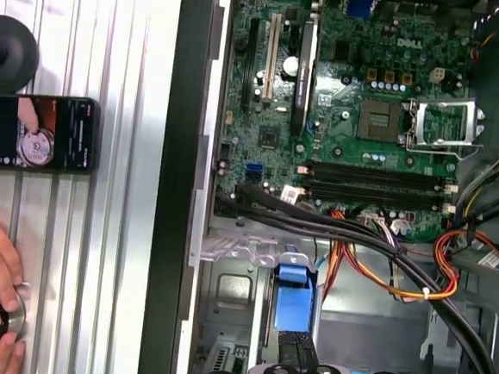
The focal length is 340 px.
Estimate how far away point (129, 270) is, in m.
0.367
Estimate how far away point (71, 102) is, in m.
0.352
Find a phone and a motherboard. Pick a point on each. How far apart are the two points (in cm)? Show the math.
Phone: at (48, 133), depth ≈ 35.2 cm
Motherboard: at (349, 112), depth ≈ 35.1 cm
Difference in the image plane ≈ 31.4 cm
Depth difference = 35.2 − 35.1 = 0.1 cm
Total distance = √(difference in the image plane² + depth difference²) = √(31.4² + 0.1²) = 31.4 cm
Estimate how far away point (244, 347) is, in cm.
35.5
